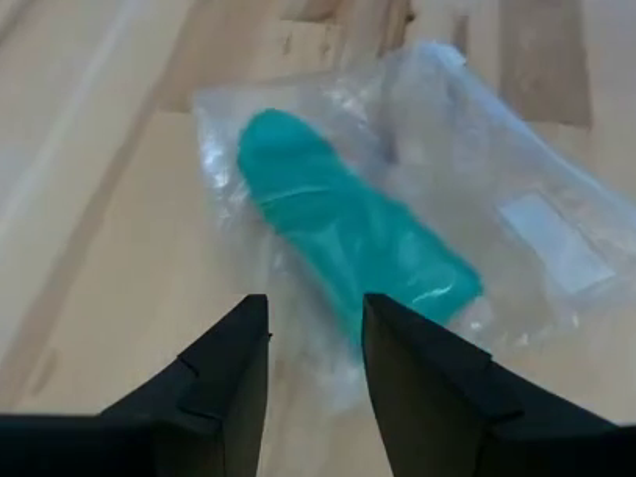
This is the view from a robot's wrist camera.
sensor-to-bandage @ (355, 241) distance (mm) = 195
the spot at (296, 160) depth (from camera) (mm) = 213
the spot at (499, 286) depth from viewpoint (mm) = 221
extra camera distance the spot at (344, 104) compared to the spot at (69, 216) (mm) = 40
